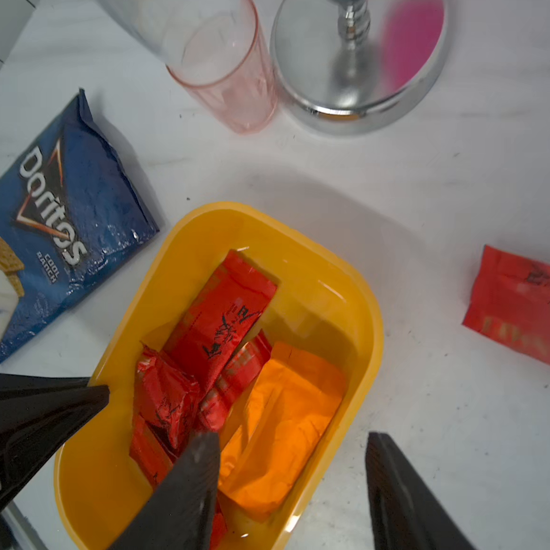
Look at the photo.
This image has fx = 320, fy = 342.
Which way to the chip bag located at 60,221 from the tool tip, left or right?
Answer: Left.
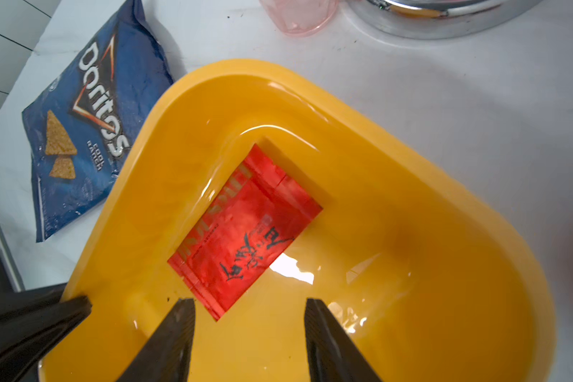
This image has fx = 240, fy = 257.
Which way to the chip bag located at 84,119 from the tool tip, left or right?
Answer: Left.
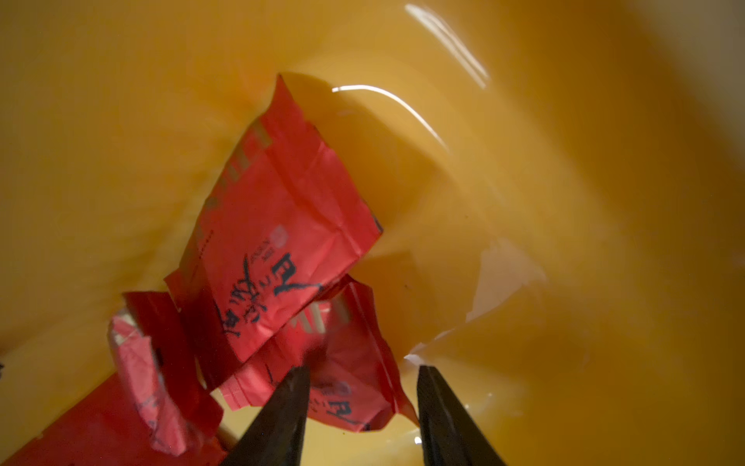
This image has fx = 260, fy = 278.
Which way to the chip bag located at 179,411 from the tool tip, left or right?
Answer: Left.
